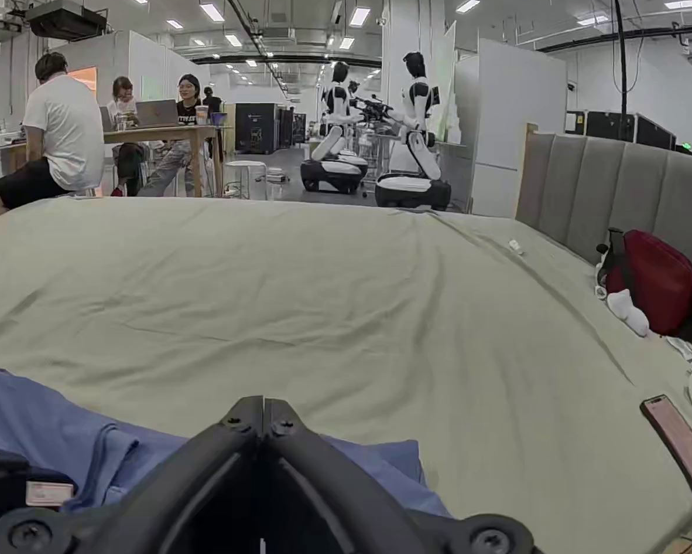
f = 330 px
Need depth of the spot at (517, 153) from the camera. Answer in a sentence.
The spot at (517, 153) sits about 2.89 m away.
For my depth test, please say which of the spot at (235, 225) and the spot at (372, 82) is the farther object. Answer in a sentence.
The spot at (372, 82) sits farther back.
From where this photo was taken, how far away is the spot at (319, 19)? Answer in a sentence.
I'd estimate 6.68 m.
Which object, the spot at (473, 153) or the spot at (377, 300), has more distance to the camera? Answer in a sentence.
The spot at (473, 153) is the more distant one.
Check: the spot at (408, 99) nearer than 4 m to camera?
Yes
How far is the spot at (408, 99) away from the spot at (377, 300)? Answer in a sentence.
They're about 2.77 m apart.
